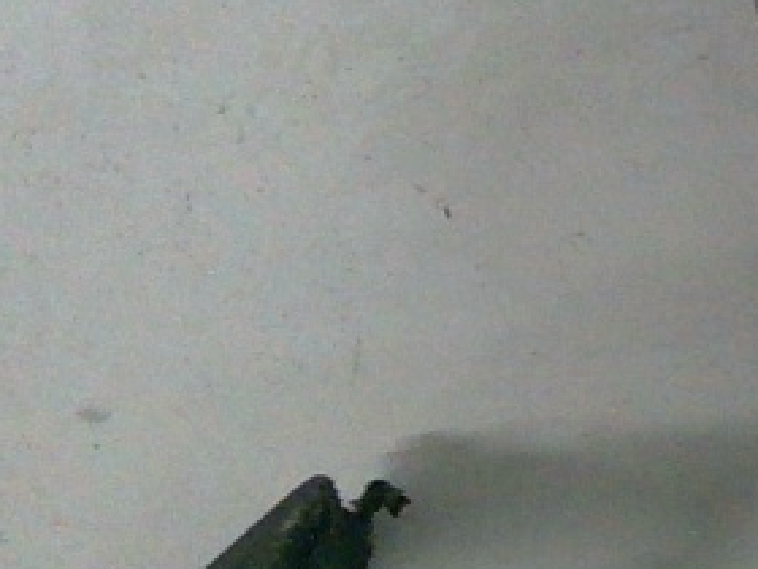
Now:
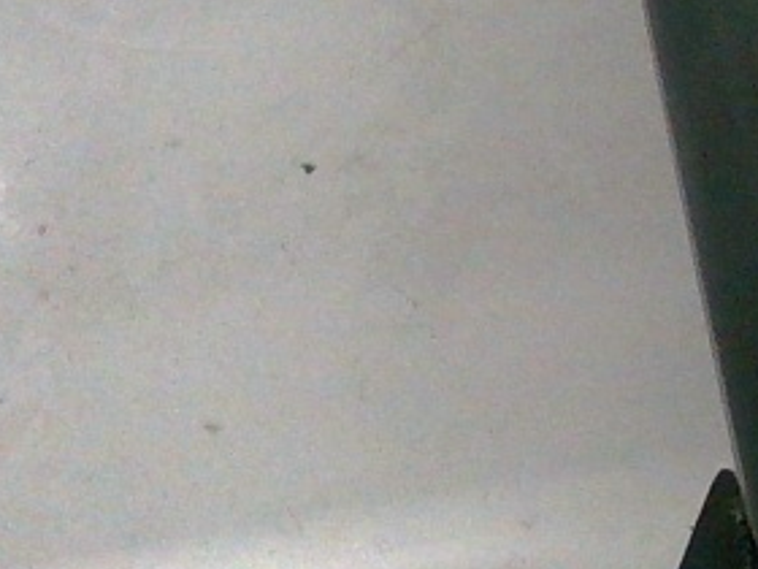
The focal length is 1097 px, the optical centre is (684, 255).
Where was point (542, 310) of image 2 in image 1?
[663, 225]
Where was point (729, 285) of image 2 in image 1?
moved
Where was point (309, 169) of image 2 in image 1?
out of view
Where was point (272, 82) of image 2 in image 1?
out of view
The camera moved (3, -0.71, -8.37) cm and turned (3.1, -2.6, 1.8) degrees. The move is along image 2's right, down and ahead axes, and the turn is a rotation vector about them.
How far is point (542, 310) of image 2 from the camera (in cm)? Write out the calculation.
In image 1: (663, 225)
Lens distortion: small
Corrected for the turn = (663, 225) rotated by (-3.1, 2.6, -1.8) degrees = (713, 284)
Parallax in x = 713 - 542 = 171 px
Pixels from centre = 713 - 684 = 29 px
Depth = (focal length × move right - pixels from centre × move ahead) / parallax = (1097 × 3 - 29 × (-8.37)) / 171 = (3291 - (-242.73)) / 171 = 3533.73 / 171 = 20.7 cm
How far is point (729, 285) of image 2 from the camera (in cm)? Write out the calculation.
In image 1: it moved, so can't triangulate
Estimated depth ≈ 11.4 cm
